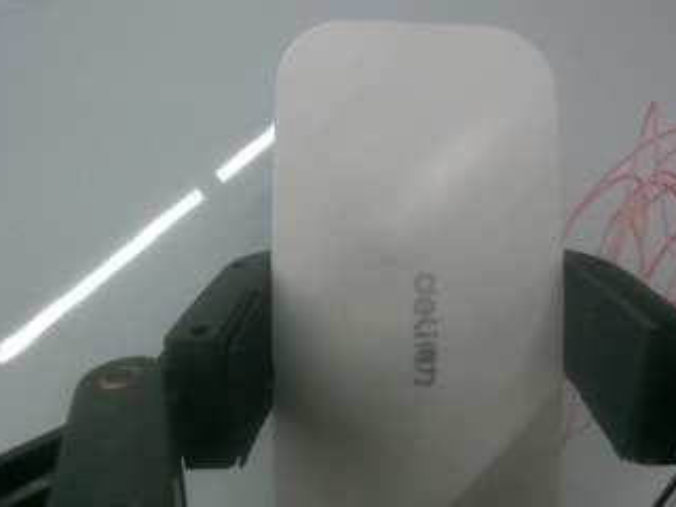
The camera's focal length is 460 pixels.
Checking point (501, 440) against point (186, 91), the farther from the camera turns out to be point (186, 91).
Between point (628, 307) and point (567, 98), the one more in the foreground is point (628, 307).
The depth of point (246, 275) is 87 millimetres.
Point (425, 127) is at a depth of 90 millimetres.
